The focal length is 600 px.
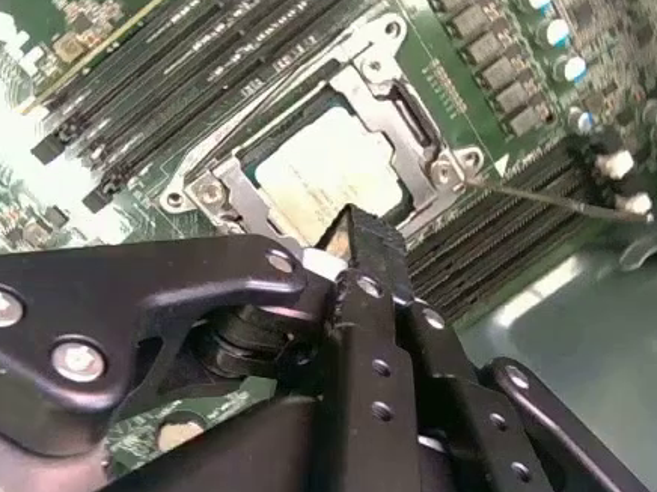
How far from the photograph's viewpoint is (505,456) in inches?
3.44

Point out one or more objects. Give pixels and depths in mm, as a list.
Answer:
- pale square [321, 175]: 211 mm

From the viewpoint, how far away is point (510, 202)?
237mm

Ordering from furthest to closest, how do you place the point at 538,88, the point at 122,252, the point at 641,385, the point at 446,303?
1. the point at 446,303
2. the point at 538,88
3. the point at 641,385
4. the point at 122,252

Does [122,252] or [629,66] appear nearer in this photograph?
[122,252]

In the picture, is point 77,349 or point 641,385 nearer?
point 77,349

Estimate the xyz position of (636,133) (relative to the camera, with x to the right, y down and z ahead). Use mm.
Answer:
(121, -44, 236)

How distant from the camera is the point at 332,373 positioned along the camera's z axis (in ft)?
0.30

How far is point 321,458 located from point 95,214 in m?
0.16

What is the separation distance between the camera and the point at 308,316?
0.12 meters

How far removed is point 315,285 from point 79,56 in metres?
0.12

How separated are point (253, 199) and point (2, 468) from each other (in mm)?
152

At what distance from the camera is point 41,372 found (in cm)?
6.6

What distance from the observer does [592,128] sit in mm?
230

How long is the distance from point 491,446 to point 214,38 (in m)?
0.16

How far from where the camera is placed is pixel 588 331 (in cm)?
22.3

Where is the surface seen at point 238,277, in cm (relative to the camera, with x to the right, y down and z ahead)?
(-1.6, 0.6, 10.5)

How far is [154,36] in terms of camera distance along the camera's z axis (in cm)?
19.0
